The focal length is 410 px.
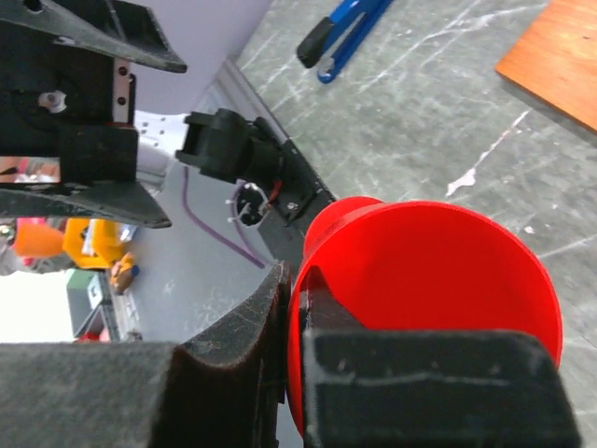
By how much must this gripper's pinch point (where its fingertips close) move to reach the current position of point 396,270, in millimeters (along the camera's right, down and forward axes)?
(36, -1, 0)

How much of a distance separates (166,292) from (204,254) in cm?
13.4

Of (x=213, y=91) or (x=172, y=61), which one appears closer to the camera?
(x=172, y=61)

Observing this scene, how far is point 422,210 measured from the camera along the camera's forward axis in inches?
5.12

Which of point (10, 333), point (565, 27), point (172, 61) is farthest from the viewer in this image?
point (10, 333)

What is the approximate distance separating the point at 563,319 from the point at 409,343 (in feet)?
1.210

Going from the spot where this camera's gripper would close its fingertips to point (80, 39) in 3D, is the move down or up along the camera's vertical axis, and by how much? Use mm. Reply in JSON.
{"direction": "up", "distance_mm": 112}

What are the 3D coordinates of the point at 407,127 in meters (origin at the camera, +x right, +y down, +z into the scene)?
(0.127, -0.113, 0.467)

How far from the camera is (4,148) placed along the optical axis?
255mm

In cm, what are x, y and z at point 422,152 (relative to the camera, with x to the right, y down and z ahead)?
(13.9, -8.0, 44.7)

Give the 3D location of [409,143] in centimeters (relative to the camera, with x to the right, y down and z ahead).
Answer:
(12.9, -9.3, 46.0)

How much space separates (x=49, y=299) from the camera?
2825 mm

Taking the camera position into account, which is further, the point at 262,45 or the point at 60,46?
the point at 262,45

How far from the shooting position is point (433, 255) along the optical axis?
0.463 feet

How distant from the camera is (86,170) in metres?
0.281

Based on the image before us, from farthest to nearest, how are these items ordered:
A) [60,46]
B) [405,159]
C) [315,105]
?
[315,105] > [405,159] > [60,46]

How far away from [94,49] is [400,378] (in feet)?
0.767

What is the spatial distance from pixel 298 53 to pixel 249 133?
0.125 m

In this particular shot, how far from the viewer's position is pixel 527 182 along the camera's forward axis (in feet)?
1.193

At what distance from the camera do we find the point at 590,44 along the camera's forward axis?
0.328 metres

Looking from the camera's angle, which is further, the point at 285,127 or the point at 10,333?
the point at 10,333

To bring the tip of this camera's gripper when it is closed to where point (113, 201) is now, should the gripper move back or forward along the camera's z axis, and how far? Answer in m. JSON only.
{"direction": "forward", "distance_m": 0.107}

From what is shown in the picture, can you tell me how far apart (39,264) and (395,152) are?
1.276 m

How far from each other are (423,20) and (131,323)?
0.764 metres

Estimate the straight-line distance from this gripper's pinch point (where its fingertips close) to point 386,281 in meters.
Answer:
0.033

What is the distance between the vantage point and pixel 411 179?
45.1 centimetres

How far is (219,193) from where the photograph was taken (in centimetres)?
70.7
